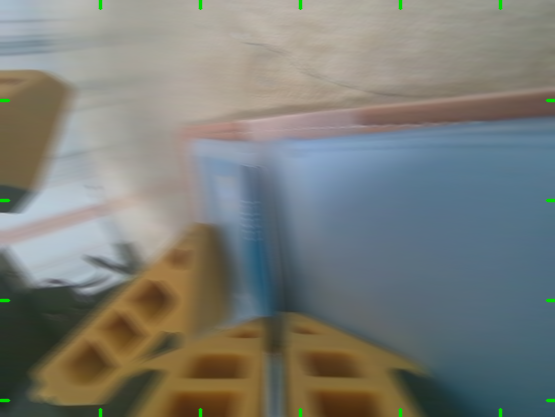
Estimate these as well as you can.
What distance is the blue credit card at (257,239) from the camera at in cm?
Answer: 9.9 centimetres.
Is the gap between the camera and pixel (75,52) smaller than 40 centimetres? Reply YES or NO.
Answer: YES.
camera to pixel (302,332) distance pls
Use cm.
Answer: 8.3 centimetres.
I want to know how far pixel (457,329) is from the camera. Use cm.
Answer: 5.9 centimetres.
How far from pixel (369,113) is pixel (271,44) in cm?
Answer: 3.2 centimetres.
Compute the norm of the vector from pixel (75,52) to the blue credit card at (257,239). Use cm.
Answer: 31.2 centimetres.
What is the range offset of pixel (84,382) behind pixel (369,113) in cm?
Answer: 3.3 centimetres.
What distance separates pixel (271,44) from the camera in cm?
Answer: 7.8 centimetres.
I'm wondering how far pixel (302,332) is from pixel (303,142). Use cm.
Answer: 4.5 centimetres.
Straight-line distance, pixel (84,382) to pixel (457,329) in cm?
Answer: 9.6 centimetres.
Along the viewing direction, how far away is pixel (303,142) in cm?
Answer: 7.7 centimetres.
